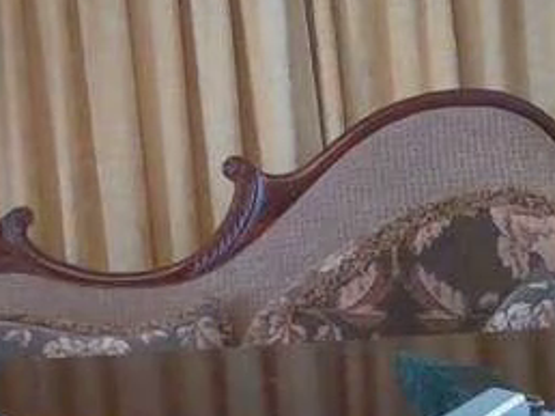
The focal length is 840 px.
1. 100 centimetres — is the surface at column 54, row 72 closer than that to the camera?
no
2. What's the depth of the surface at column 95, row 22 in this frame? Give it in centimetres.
254.3 centimetres from the camera.
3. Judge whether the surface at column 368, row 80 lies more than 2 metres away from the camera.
yes
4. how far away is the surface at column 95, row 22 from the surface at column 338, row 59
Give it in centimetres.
Looks like 75.2 centimetres.
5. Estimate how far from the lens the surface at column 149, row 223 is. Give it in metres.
Looks like 2.607 metres.
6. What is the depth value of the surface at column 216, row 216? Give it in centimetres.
Close to 260.0 centimetres.
